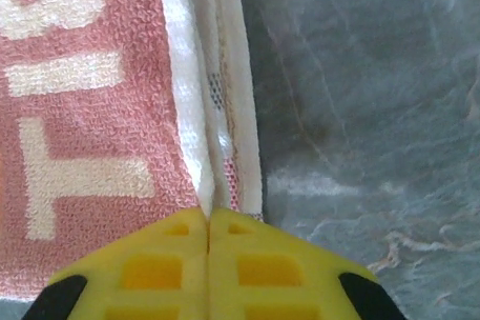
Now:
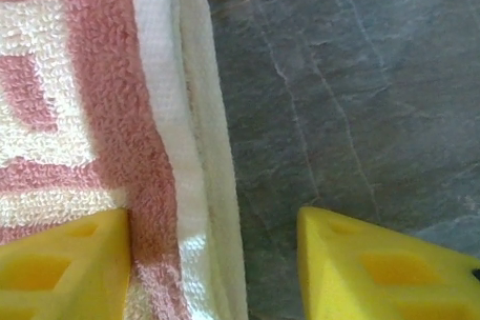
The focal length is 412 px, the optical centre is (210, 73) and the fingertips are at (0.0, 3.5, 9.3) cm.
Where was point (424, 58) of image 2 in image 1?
[380, 20]
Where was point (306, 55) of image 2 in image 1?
[290, 21]
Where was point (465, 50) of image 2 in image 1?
[410, 14]
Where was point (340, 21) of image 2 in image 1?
out of view
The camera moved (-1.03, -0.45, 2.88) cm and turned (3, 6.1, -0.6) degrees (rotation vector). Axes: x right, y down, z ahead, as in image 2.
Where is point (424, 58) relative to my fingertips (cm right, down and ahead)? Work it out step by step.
Match in image 1: (380, 20)
Lens distortion: small
Corrected for the turn = (380, 20) rotated by (-3, -6.1, 0.6) degrees = (330, 45)
Parallax in x = 330 - 424 = -94 px
Pixels from centre = 330 - 210 = 120 px
Depth = (focal length * move right - pixels from centre * move ahead) / parallax = (412 * (-1.03) - 120 * 2.88) / (-94) = (-424.36 - 345.6) / (-94) = -769.96 / (-94) = 8.2 cm
Right of the camera = (x - centre x) * depth / focal length = (424 - 210) * 8.2 / 412 = 4.3 cm
Down from the camera = (y - centre y) * depth / focal length = (58 - 73) * 8.2 / 412 = -0.3 cm
From the fingertips = (right, down, depth) - fingertips = (4.3, -0.3, 8.2) - (0.0, 3.5, 9.3) = (4.3, -3.8, -1.1) cm
Between the fingers? no
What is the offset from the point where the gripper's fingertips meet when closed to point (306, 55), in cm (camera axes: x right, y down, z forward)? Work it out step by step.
Match in image 1: (290, 21)
Lens distortion: small
Corrected for the turn = (290, 21) rotated by (-3, -6.1, 0.6) degrees = (245, 44)
Parallax in x = 245 - 306 = -61 px
Pixels from centre = 245 - 210 = 35 px
Depth = (focal length * move right - pixels from centre * move ahead) / parallax = (412 * (-1.03) - 35 * 2.88) / (-61) = (-424.36 - 100.8) / (-61) = -525.16 / (-61) = 8.6 cm
Right of the camera = (x - centre x) * depth / focal length = (306 - 210) * 8.6 / 412 = 2.0 cm
Down from the camera = (y - centre y) * depth / focal length = (55 - 73) * 8.6 / 412 = -0.4 cm
From the fingertips = (right, down, depth) - fingertips = (2.0, -0.4, 8.6) - (0.0, 3.5, 9.3) = (2.0, -3.9, -0.7) cm
Between the fingers? no
